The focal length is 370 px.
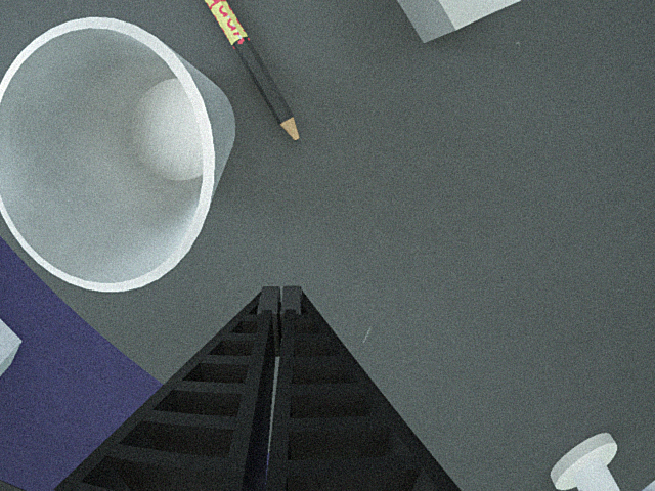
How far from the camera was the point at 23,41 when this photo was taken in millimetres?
137

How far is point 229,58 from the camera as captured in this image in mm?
156

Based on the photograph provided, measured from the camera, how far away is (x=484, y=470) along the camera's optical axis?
0.991ft

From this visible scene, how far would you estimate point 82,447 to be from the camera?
137.3 centimetres

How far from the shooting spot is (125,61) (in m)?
0.112

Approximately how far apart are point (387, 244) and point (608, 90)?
172 mm

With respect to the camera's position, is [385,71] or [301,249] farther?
[301,249]

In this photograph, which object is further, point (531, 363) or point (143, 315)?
point (531, 363)

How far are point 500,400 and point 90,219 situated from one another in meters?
0.303

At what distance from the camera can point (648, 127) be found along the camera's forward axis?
173mm

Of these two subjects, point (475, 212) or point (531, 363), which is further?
point (531, 363)

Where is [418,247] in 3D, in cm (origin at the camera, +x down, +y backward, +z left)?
(0.1, -20.0, -5.0)

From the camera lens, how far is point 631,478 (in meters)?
0.397

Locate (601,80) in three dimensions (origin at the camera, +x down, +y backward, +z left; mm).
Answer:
(-98, -163, -167)

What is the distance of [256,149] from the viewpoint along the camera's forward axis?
6.90 inches

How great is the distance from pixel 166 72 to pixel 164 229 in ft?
0.239

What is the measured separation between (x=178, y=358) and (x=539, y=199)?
0.251m
